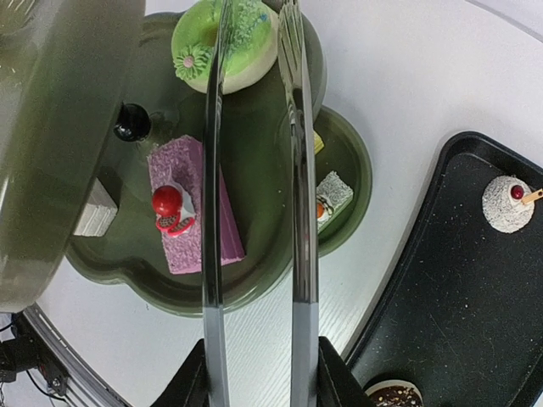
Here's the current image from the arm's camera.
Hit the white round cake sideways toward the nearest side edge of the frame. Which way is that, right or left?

right

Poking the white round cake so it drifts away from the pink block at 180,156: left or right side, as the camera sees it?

left

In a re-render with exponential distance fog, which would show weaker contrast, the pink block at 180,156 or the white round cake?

the white round cake

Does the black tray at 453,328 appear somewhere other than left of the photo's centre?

yes

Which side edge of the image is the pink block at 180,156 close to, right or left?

left

